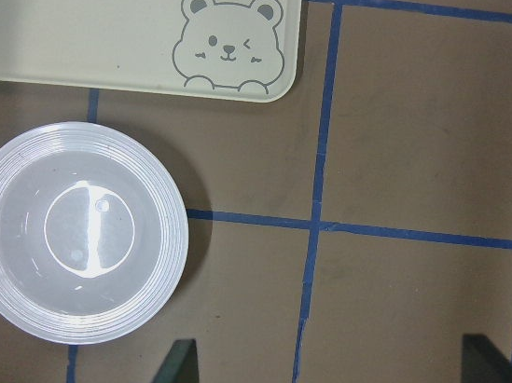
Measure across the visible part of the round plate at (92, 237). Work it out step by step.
Real size ≈ 22.0 cm
Edge pixels: (91, 124), (91, 342)
Size in the image = 342 − 124 = 218 px
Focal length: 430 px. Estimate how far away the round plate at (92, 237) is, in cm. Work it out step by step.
Depth = focal length × real size / size in the image = 430 × 22.0 / 218 = 43.4 cm
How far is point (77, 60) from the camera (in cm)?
44.8
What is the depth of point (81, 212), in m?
0.455
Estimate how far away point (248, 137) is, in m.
0.459
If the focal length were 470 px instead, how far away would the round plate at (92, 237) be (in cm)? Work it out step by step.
Depth = focal length × real size / size in the image = 470 × 22.0 / 218 = 47.4 cm
